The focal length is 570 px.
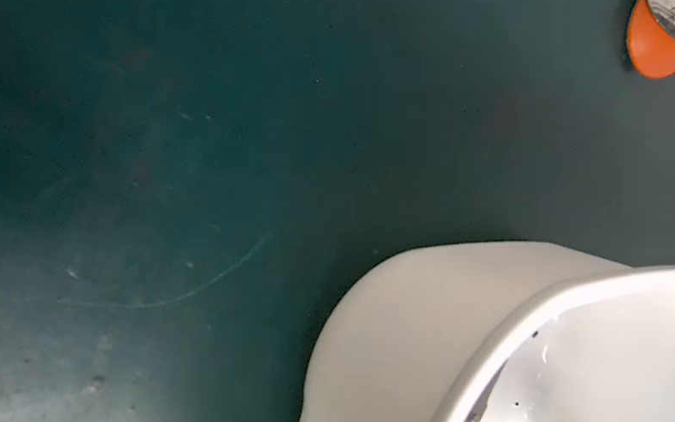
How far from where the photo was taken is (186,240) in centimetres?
14.6

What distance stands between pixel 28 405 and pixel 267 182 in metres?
0.07

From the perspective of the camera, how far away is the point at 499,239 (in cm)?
21.9

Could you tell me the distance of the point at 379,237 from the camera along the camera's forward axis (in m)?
0.18

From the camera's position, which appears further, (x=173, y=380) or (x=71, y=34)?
(x=173, y=380)

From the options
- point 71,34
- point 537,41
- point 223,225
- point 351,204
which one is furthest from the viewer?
point 537,41

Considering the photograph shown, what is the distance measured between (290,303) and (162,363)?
0.04 m

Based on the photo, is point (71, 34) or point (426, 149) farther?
point (426, 149)

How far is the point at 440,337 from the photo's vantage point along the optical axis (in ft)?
0.46

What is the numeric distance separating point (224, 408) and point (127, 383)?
30mm

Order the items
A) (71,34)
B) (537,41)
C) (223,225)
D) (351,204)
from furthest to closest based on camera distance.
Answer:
(537,41) > (351,204) > (223,225) > (71,34)

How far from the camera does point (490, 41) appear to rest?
0.19 meters

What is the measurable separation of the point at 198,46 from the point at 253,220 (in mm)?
44

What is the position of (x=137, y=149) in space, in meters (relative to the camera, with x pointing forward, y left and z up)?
(0.134, 0.044, 0.013)

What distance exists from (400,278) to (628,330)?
10.8cm

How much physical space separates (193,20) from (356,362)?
0.292 ft

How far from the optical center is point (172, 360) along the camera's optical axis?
0.502ft

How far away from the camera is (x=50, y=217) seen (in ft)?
0.42

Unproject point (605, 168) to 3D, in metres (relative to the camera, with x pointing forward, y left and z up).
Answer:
(0.252, -0.123, 0.018)

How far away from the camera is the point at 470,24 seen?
0.18 metres

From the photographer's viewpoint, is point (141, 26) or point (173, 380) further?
point (173, 380)

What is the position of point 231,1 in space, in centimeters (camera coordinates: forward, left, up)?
(13.7, 2.4, 4.5)

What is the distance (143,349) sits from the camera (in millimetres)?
148
